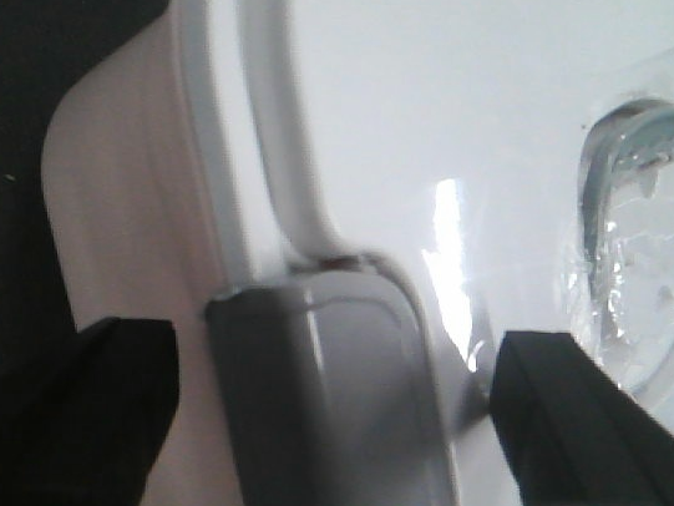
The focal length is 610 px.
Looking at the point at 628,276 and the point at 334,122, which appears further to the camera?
the point at 628,276

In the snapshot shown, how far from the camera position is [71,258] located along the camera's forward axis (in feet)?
0.55

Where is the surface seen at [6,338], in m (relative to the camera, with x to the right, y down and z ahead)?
(-0.109, 0.028, 0.203)

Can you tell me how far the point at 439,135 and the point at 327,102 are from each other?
0.099 feet

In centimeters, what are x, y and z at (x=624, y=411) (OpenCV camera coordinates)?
(4.1, 2.3, 8.9)

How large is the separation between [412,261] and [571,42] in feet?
0.29

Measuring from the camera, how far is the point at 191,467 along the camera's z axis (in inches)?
5.32

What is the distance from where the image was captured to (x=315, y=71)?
96 millimetres

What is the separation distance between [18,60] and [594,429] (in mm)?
210

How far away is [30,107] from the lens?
21.1cm

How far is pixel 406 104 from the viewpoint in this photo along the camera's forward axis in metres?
0.11

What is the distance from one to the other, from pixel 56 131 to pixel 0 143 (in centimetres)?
4.9

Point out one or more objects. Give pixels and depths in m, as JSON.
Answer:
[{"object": "grey latch", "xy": [330, 439], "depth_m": 0.095}]

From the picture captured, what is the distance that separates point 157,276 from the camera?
0.13 metres

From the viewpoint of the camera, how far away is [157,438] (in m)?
0.10

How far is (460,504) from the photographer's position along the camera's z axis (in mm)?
120

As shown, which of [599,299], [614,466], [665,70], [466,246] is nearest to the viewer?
[614,466]

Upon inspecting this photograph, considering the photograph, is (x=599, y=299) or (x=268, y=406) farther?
(x=599, y=299)
